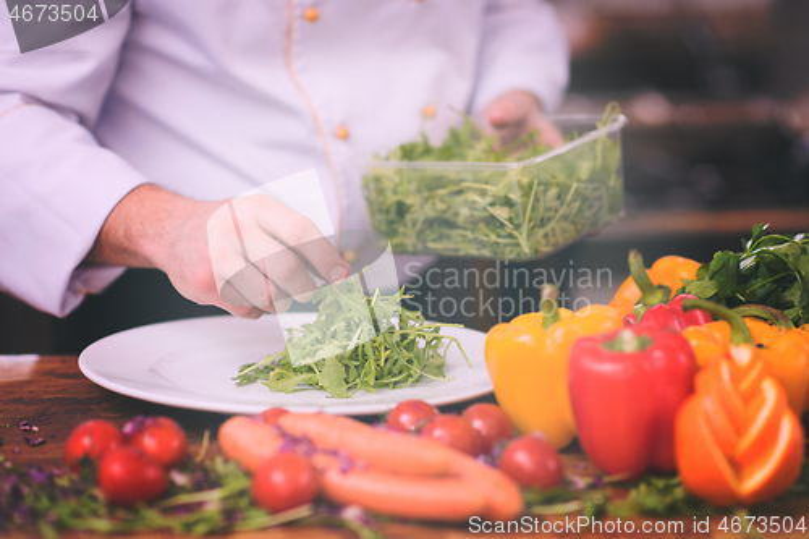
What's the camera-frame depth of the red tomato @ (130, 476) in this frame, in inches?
I'd estimate 20.4 inches.
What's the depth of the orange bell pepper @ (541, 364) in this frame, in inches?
I'd estimate 24.4 inches.
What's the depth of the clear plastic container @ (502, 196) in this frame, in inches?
I'd estimate 33.3 inches.
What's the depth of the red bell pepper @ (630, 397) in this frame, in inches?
I'd estimate 21.9 inches.
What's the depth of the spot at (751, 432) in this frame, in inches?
I'd estimate 20.8 inches.
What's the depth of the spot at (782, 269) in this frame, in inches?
I'd estimate 26.1 inches.
